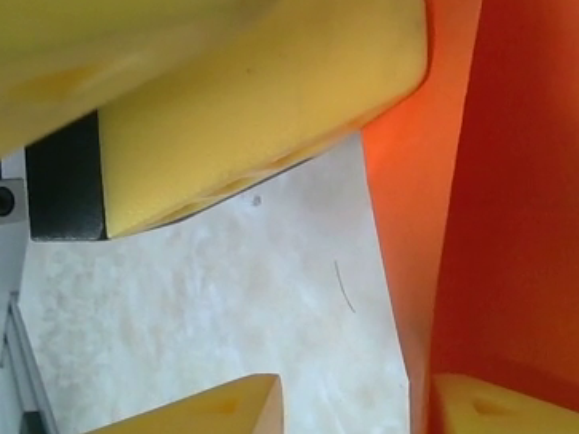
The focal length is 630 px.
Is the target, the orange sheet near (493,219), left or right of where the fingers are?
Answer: Right
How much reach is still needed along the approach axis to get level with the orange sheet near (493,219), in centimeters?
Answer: 2.2 cm
